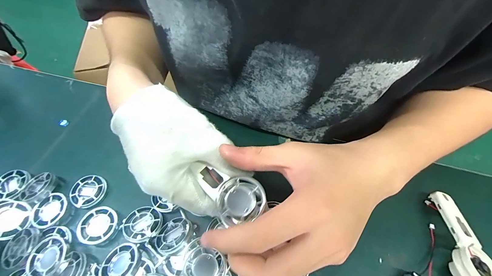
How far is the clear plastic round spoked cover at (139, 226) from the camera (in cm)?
25.2
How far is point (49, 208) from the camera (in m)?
0.264
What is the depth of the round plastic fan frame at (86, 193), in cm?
28.1
